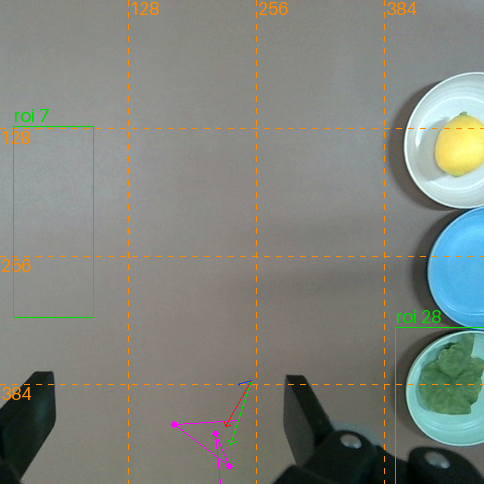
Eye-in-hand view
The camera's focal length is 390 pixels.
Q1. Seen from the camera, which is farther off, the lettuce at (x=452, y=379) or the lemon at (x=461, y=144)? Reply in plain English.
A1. The lettuce, it's more distant.

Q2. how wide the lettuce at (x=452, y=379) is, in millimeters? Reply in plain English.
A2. Probably around 97 mm.

